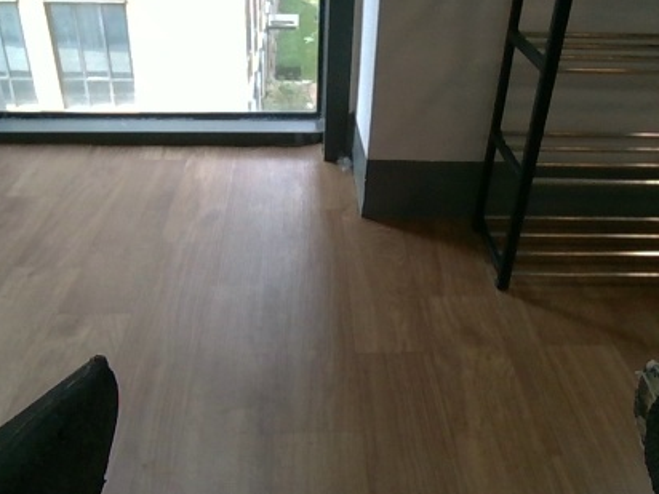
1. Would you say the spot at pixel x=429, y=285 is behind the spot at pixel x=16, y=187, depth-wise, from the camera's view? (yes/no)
no
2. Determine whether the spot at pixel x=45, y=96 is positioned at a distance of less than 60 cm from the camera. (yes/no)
no
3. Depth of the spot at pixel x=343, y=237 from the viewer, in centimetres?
106.7 cm
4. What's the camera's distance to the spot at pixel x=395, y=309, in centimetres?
89.6 cm
